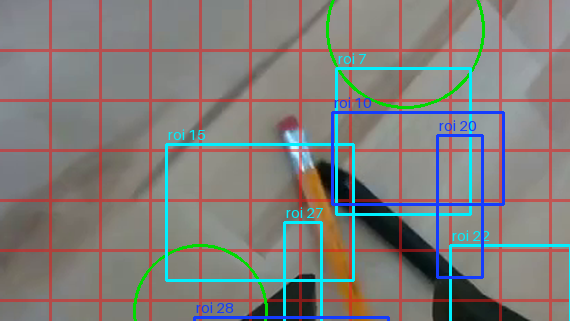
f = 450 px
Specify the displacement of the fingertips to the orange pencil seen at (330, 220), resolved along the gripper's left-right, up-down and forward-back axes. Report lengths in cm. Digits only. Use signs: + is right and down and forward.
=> -1.2, -0.1, +5.1
